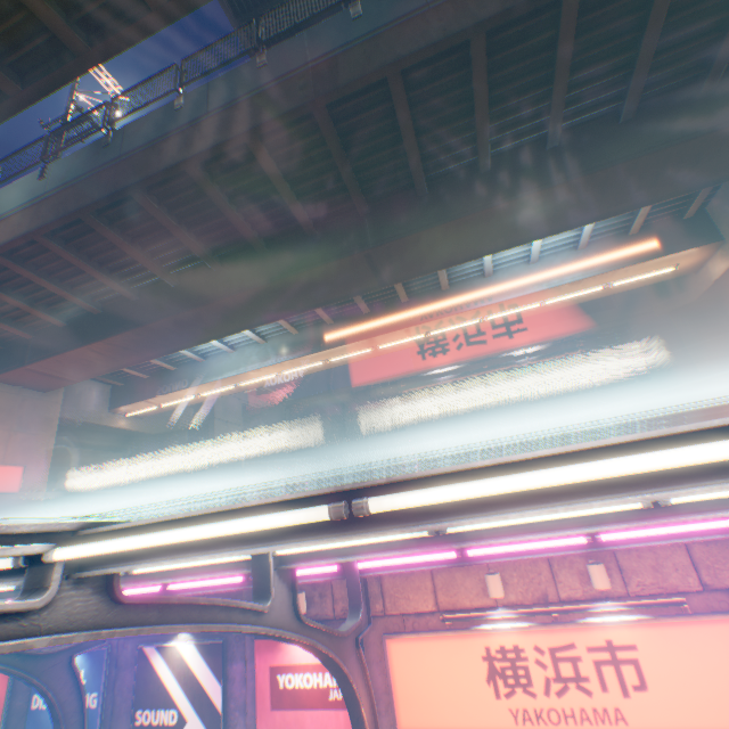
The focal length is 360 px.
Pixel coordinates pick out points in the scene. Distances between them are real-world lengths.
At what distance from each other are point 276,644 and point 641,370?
2962 centimetres

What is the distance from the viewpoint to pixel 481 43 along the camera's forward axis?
743 centimetres

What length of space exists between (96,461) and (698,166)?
28.4 metres

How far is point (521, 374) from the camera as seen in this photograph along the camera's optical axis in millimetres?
28703

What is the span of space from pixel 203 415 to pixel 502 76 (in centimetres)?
3660

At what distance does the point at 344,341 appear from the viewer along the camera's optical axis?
16.1 meters

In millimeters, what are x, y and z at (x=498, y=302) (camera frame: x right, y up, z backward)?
(5310, 2463, -14461)

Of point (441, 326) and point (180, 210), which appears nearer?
point (180, 210)

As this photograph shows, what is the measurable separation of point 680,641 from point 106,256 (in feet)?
55.5

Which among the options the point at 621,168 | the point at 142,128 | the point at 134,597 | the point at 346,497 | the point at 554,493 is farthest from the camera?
the point at 142,128

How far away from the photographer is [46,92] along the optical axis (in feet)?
23.5

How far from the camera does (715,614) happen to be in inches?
245

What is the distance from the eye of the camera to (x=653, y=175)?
9.40 m

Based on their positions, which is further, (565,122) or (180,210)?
(180,210)

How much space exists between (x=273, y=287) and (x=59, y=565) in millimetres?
9775

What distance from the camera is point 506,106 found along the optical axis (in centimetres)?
895

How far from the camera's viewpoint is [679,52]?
8.33 meters

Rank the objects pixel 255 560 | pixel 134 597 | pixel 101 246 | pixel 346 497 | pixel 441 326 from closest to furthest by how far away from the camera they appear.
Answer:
pixel 346 497 < pixel 134 597 < pixel 255 560 < pixel 101 246 < pixel 441 326

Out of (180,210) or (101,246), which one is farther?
(101,246)

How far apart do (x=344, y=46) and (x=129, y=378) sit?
60.9 ft

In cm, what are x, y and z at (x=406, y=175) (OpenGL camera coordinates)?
(118, 535, -1034)

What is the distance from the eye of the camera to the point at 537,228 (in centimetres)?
1066

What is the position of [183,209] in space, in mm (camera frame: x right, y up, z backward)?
(-5120, 4409, -10336)
